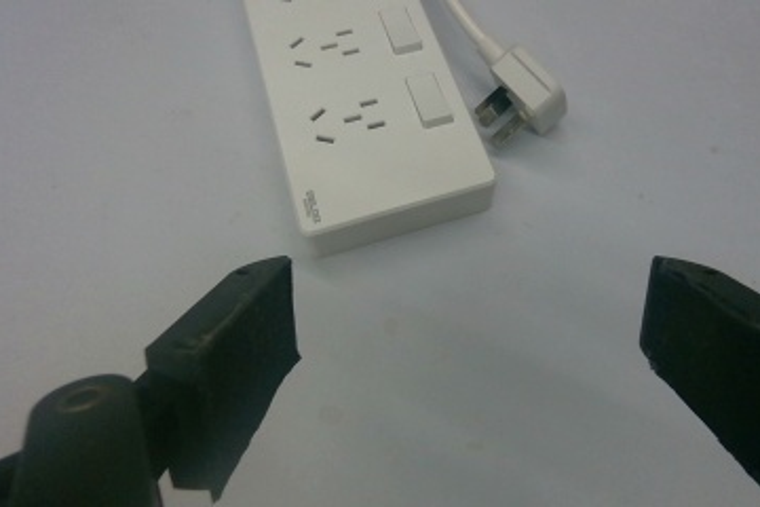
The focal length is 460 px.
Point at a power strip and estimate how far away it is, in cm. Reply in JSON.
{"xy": [391, 174], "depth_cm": 19.4}
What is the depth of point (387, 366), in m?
0.189
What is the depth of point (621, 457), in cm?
17.9
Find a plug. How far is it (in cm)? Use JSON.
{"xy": [530, 91], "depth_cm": 20.1}
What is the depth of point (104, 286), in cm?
19.8
